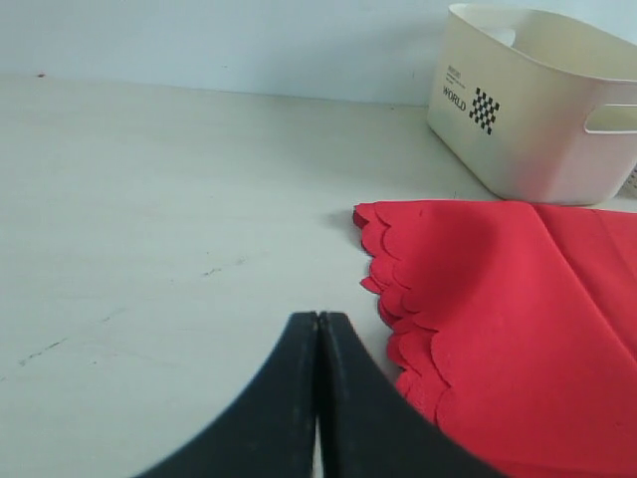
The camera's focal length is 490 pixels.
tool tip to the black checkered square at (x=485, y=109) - 446 mm
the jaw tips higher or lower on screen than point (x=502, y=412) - higher
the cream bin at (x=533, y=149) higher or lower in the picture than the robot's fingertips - higher
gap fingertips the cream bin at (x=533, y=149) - 407 mm
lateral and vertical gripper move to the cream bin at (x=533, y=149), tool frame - 201 mm to the right / 31 mm down
